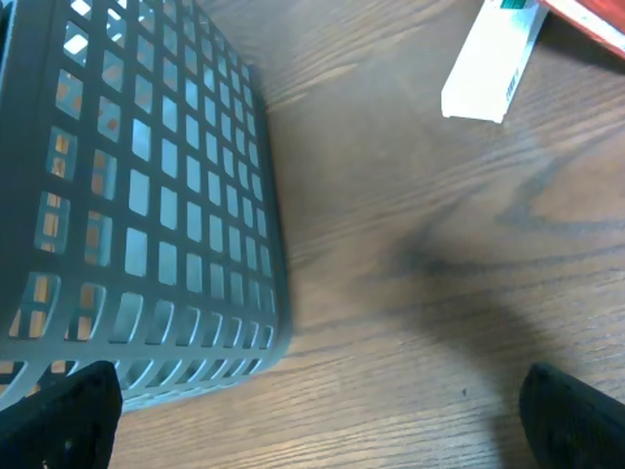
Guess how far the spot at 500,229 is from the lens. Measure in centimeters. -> 31.1
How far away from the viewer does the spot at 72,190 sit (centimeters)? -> 18.4
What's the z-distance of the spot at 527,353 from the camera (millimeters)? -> 279
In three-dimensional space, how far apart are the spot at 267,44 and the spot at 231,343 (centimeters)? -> 37.0
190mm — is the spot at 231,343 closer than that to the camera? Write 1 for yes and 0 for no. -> 0
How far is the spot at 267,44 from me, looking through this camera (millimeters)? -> 502
